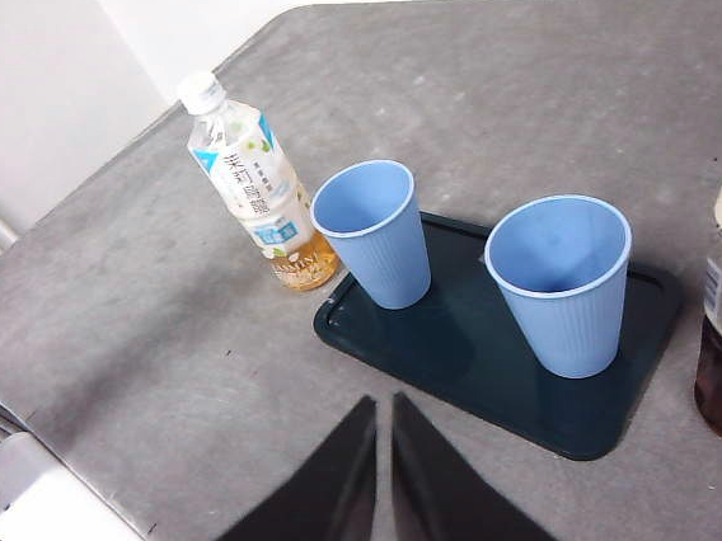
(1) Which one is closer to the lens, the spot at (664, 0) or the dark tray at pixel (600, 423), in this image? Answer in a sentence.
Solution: Between the spot at (664, 0) and the dark tray at pixel (600, 423), the lens is nearest to the dark tray at pixel (600, 423).
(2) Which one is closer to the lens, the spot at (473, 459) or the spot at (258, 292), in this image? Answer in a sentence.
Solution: Between the spot at (473, 459) and the spot at (258, 292), the lens is nearest to the spot at (473, 459).
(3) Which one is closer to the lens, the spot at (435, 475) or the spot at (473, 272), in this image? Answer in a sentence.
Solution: Between the spot at (435, 475) and the spot at (473, 272), the lens is nearest to the spot at (435, 475).
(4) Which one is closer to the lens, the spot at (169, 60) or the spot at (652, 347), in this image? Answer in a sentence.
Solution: Between the spot at (169, 60) and the spot at (652, 347), the lens is nearest to the spot at (652, 347).
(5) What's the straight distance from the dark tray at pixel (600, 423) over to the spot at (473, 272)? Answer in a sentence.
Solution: The segment joining the dark tray at pixel (600, 423) and the spot at (473, 272) has a length of 16.6 centimetres.
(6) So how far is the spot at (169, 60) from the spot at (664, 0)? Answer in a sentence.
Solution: The spot at (664, 0) lies at a distance from the spot at (169, 60) of about 101.9 centimetres.
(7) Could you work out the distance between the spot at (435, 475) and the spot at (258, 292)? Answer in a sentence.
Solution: Measured point to point, the spot at (435, 475) and the spot at (258, 292) are 49.4 centimetres apart.
